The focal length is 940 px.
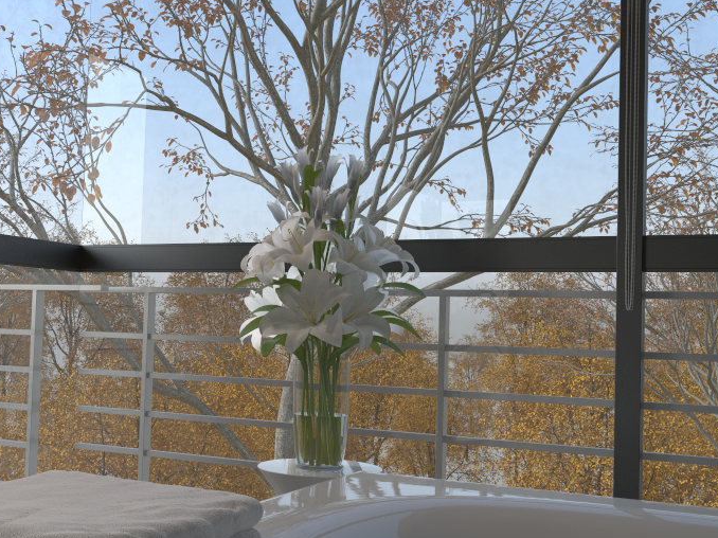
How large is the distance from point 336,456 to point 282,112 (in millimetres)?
11863

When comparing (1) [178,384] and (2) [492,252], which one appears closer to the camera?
(2) [492,252]

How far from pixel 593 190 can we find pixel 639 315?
2029mm

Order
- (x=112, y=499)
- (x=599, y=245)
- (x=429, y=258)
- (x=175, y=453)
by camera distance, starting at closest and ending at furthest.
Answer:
(x=112, y=499)
(x=599, y=245)
(x=429, y=258)
(x=175, y=453)

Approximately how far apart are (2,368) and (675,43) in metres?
5.71

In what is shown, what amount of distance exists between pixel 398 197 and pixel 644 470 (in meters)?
38.2

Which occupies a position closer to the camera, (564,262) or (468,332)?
(564,262)

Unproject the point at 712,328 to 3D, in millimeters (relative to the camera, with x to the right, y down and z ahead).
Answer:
(11626, 1986, 31922)

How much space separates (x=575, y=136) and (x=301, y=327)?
2.71m

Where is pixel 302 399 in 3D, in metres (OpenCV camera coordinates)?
(-0.14, 0.31, 2.25)

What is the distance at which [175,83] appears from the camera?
223 inches

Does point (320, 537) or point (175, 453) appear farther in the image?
point (175, 453)

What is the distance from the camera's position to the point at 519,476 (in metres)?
46.2

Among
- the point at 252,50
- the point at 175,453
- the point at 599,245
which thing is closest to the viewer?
the point at 599,245

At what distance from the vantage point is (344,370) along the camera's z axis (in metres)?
2.26

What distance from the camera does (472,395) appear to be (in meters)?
6.18

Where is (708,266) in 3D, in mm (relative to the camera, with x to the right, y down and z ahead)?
(867, -6, 2404)

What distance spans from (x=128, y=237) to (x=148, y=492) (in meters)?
4.86

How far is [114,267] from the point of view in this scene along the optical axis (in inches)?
123

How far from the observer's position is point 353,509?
1668 mm

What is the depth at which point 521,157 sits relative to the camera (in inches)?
182

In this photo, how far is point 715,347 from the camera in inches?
1239

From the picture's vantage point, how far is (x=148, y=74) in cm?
587
